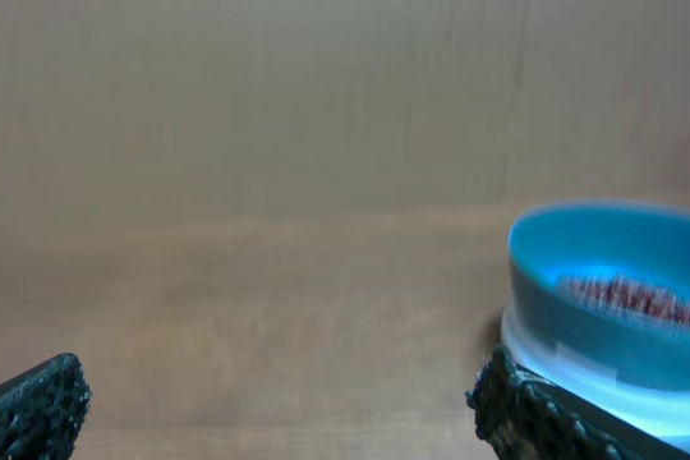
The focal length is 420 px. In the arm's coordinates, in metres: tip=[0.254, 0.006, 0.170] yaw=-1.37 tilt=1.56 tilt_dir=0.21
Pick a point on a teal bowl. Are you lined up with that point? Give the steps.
Teal bowl: pixel (590, 238)
Spot straight below the gripper: below the picture
Error right in the picture ~ 0.250 m
Error up in the picture ~ 0.244 m
Picture right, in the arm's axes = (cos(yaw), sin(yaw)) = (cos(-1.37), sin(-1.37)) = (0.199, -0.980)
Picture up, in the arm's axes = (-sin(yaw), cos(yaw)) = (0.980, 0.199)
Move = error right * picture right + error up * picture up = 0.250 * (0.199, -0.980) + 0.244 * (0.980, 0.199) = (0.289, -0.196) m
Goal = tip + move = (0.254, 0.006) + (0.289, -0.196) = (0.543, -0.190) m
Length of the move = sqrt(0.289**2 + (-0.196)**2) = 0.349 m
Lined up (within 0.02 m)? 0.349 >= 0.02, so no
